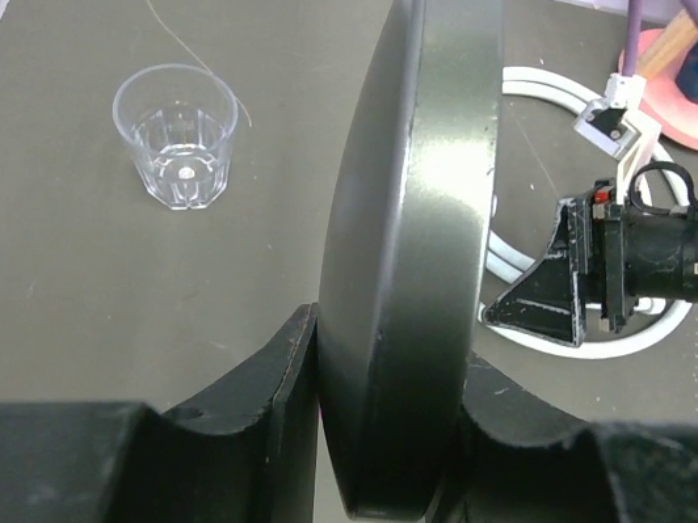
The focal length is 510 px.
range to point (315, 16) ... 55.0 cm
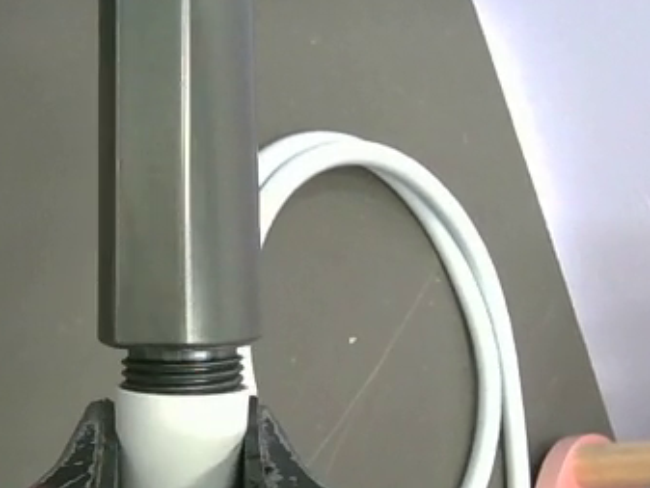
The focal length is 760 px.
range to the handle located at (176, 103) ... 11.8 cm
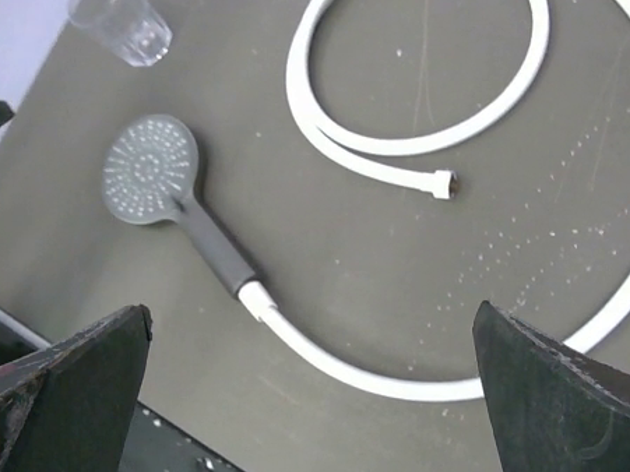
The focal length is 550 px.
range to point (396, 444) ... 40.8 cm
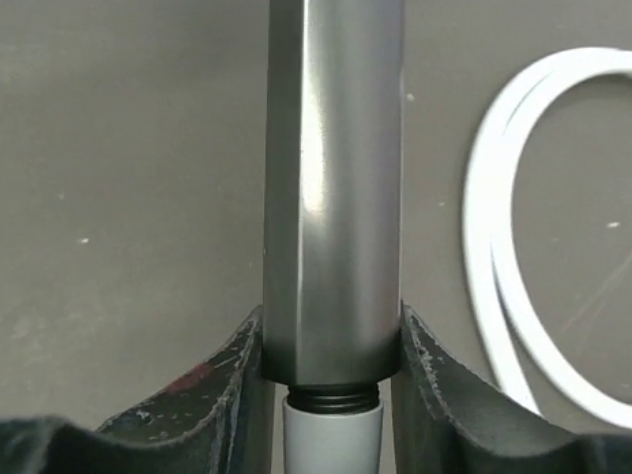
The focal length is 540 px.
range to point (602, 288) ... 32.0 cm
